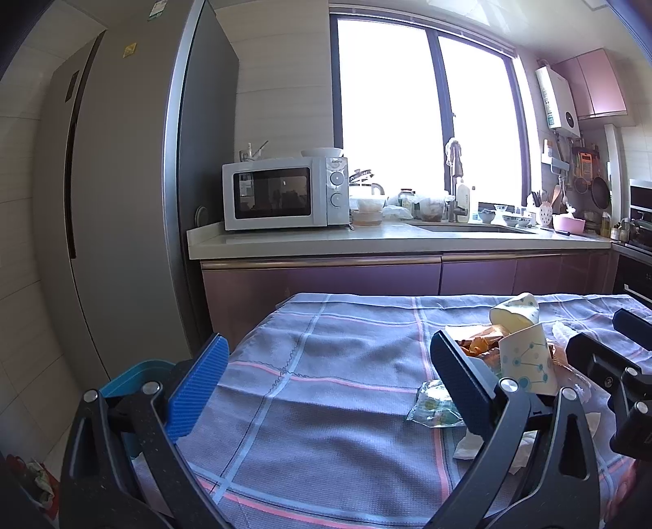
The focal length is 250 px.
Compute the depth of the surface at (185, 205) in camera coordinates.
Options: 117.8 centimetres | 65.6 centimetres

65.6 centimetres

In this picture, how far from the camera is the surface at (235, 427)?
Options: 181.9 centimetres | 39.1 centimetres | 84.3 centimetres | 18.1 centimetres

18.1 centimetres

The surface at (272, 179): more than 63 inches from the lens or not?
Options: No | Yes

No

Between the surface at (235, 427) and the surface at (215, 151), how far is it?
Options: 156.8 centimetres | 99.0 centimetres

99.0 centimetres

